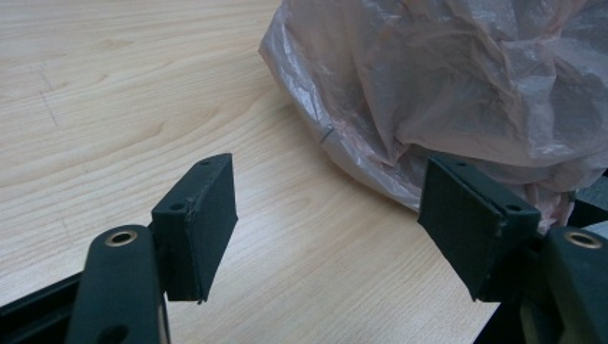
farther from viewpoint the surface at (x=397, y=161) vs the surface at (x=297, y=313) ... surface at (x=397, y=161)
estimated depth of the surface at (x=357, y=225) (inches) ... 8.4
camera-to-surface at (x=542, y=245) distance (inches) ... 2.7
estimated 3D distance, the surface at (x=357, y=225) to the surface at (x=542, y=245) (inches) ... 5.8
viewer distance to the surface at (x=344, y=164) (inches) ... 9.0
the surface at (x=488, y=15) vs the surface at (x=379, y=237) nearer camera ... surface at (x=488, y=15)
